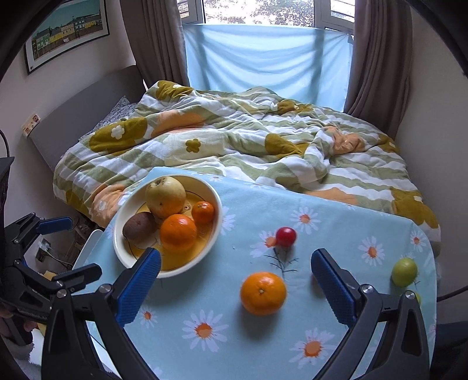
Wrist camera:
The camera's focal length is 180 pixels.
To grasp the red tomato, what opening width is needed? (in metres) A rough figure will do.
0.03m

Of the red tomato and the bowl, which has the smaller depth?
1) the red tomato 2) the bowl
1)

